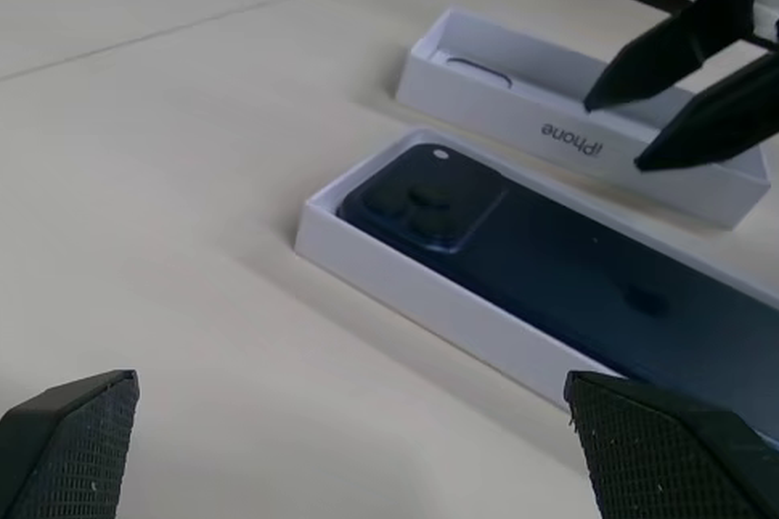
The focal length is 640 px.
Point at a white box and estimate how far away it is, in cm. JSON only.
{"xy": [532, 73], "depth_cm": 35.2}
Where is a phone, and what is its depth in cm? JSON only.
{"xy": [675, 330], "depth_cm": 20.0}
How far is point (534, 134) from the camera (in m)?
0.306
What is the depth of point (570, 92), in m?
0.349
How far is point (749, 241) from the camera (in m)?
0.291
